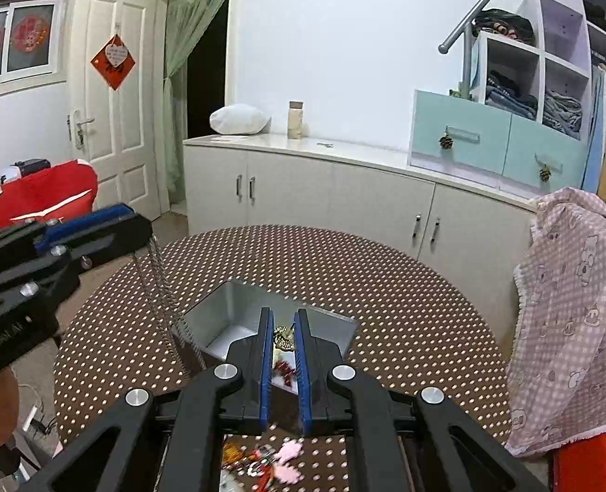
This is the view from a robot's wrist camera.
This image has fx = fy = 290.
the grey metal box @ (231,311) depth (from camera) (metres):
0.307
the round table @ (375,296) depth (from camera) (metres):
0.390
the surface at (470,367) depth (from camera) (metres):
0.269
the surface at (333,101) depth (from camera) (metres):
1.341
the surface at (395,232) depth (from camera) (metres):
1.015
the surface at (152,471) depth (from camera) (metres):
0.048
